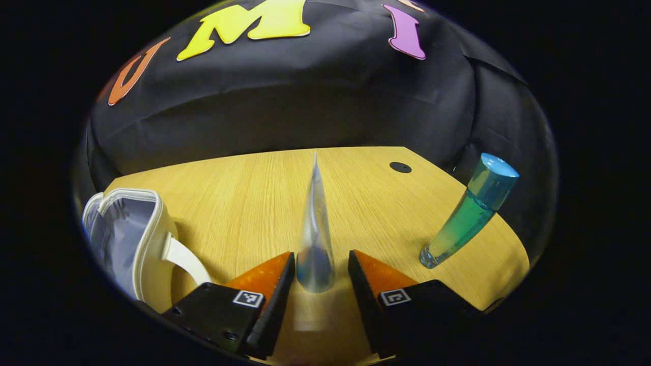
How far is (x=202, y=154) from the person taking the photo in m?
0.33

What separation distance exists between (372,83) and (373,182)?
285 mm

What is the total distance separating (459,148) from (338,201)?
2.033 feet

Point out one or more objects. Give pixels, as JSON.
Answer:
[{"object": "upright clear blue-tinted plastic tube", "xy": [315, 239]}]

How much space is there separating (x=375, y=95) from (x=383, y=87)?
39 mm

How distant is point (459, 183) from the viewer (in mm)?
278

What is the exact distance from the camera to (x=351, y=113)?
0.36 metres

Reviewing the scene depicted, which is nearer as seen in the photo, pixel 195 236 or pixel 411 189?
pixel 195 236

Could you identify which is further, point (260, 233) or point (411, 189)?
point (411, 189)

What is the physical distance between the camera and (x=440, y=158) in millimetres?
507

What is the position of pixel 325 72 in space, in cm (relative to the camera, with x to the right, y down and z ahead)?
(0.4, -28.0, 27.6)

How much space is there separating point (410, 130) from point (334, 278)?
1.627 ft

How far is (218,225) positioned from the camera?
0.556 ft

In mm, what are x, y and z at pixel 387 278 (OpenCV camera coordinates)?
(43, 72, 88)

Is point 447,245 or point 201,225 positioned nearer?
point 447,245

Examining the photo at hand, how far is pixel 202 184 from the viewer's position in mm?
243

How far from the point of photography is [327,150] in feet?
1.26

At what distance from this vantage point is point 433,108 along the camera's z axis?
14.95 inches
